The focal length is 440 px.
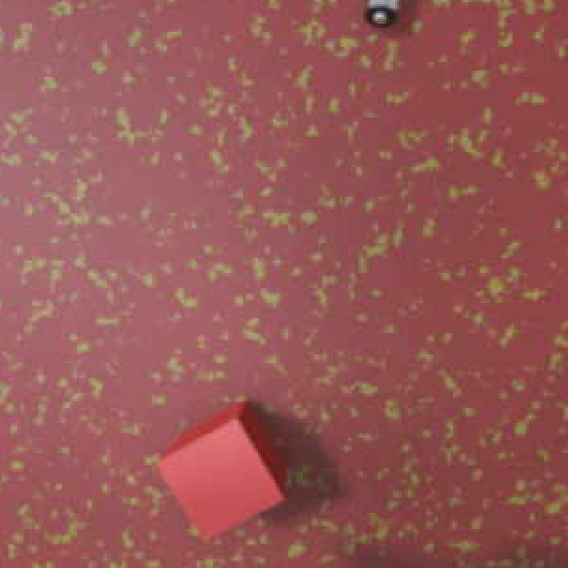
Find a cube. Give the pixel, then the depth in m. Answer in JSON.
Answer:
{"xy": [224, 471], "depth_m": 0.166}

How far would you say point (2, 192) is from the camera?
0.705ft

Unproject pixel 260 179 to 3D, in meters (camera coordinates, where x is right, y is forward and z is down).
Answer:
(-0.011, 0.212, -0.042)

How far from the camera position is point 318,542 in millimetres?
201

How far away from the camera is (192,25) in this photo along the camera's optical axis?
0.217 metres

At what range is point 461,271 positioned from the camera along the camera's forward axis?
0.681 feet

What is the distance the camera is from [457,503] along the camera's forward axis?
201mm

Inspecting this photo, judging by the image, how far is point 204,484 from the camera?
0.544ft

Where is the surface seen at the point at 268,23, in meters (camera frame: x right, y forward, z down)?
(-0.008, 0.216, -0.104)

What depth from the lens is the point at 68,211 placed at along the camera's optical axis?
8.41 inches

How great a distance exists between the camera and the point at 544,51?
21.3 cm
